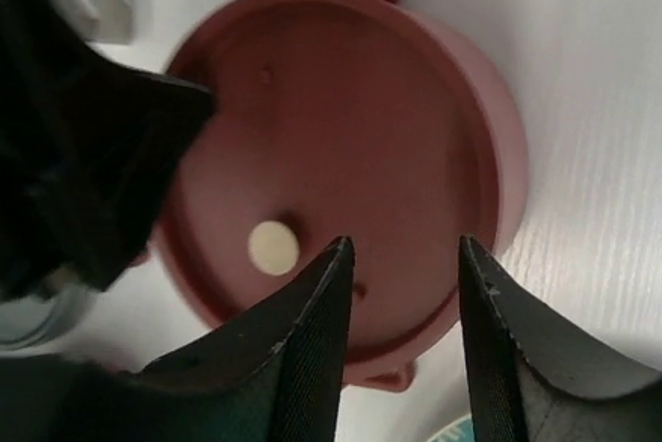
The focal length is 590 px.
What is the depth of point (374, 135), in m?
0.209
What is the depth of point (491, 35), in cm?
25.4
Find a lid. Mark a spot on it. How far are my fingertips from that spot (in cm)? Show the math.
Where the fingertips would meet: at (402, 244), depth ≈ 14.9 cm
Lid: at (334, 174), depth ≈ 21.6 cm
Ahead = object depth - fingertip depth = 21.6 - 14.9 = 6.7 cm
Right of the fingertips ≈ -2.6 cm
Down from the fingertips ≈ -1.6 cm
Straight-line distance = sqrt(ahead^2 + right^2 + down^2) = sqrt(6.7^2 + (-2.6)^2 + (-1.6)^2) = 7.4 cm
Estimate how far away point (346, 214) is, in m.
0.217
